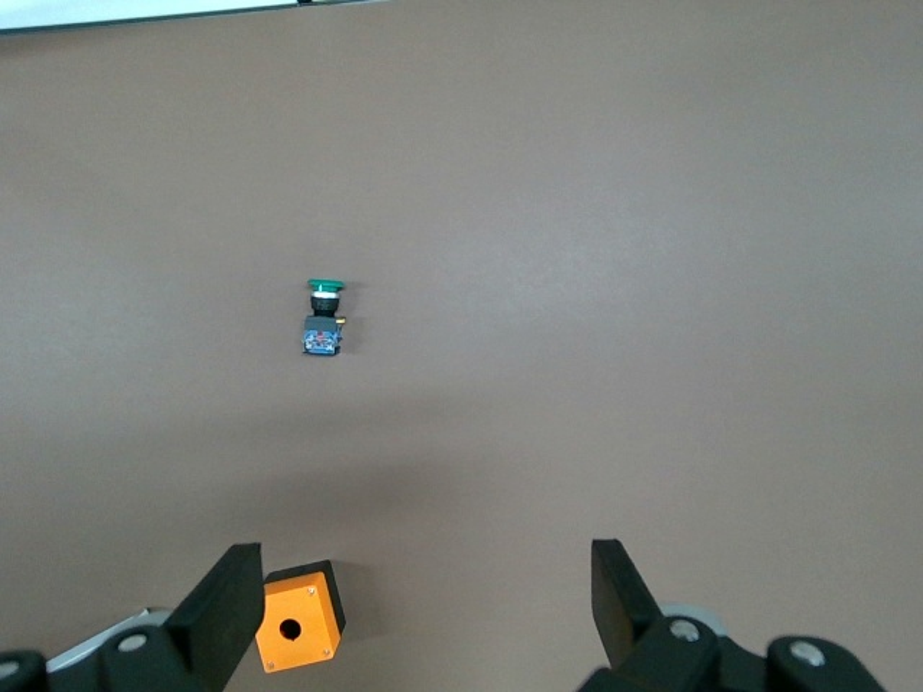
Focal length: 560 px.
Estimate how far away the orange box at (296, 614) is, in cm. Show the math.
Physical size ≈ 9.8 cm
Edge pixels: (286, 569), (308, 663)
Size in pixels = √((308 - 286)² + (663 - 569)²) = 97 px
Distance from the camera = focal length × physical size / size in pixels = 560 × 9.8 / 97 = 56.6 cm
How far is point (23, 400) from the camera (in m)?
0.61
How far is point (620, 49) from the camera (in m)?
0.59
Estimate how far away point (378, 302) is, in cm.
60.6
